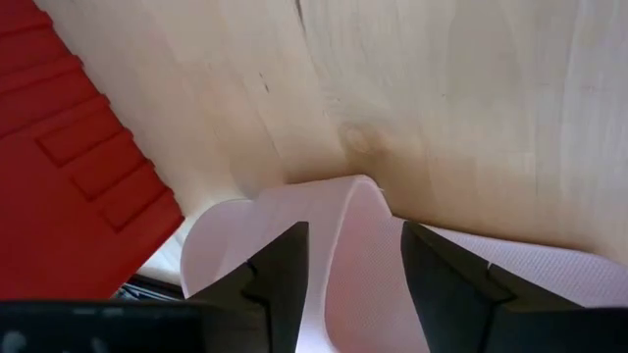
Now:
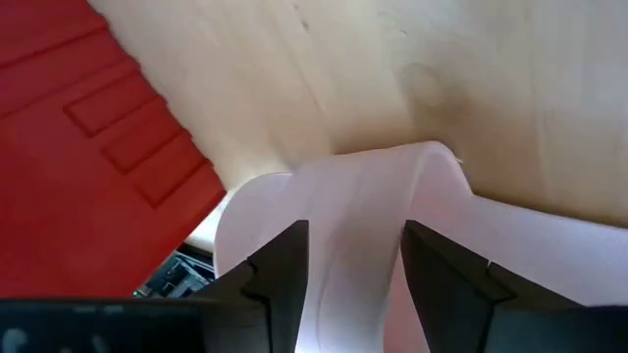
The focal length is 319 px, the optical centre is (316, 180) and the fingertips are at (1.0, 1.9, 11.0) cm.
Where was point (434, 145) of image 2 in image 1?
[362, 177]
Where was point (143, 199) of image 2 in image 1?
[107, 224]
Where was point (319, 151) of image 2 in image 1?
[273, 181]
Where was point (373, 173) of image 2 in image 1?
[321, 198]
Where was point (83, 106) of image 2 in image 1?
[53, 138]
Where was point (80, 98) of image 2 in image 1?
[51, 131]
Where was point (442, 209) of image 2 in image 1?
[368, 227]
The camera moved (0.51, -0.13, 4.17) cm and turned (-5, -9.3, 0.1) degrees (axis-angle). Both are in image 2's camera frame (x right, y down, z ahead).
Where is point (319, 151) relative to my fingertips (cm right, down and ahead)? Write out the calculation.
Same point in image 1: (273, 181)
Lens distortion: small
Corrected for the turn = (273, 181) rotated by (5, 9.3, -0.1) degrees = (325, 153)
Shift in x = 325 - 319 = 6 px, too small to triangulate
Depth by eye: about 19.5 cm
Right of the camera = (x - centre x) * depth / focal length = (319 - 316) * 19.5 / 319 = 0.2 cm
Down from the camera = (y - centre y) * depth / focal length = (151 - 180) * 19.5 / 319 = -1.8 cm
Offset = (right, down, depth) - fingertips = (0.2, -1.8, 19.5) - (1.0, 1.9, 11.0) = (-0.8, -3.7, 8.5) cm
Is that point where the fingertips would close? no
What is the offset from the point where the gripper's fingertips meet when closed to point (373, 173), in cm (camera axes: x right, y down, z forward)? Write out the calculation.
Same point in image 1: (321, 198)
Lens distortion: small
Corrected for the turn = (321, 198) rotated by (5, 9.3, -0.1) degrees = (373, 170)
Shift in y = 170 - 173 = -3 px, too small to triangulate
Depth by eye: about 12.6 cm
Right of the camera = (x - centre x) * depth / focal length = (373 - 316) * 12.6 / 319 = 2.3 cm
Down from the camera = (y - centre y) * depth / focal length = (173 - 180) * 12.6 / 319 = -0.3 cm
Offset = (right, down, depth) - fingertips = (2.3, -0.3, 12.6) - (1.0, 1.9, 11.0) = (1.3, -2.2, 1.6) cm
Is that point where the fingertips would close? no
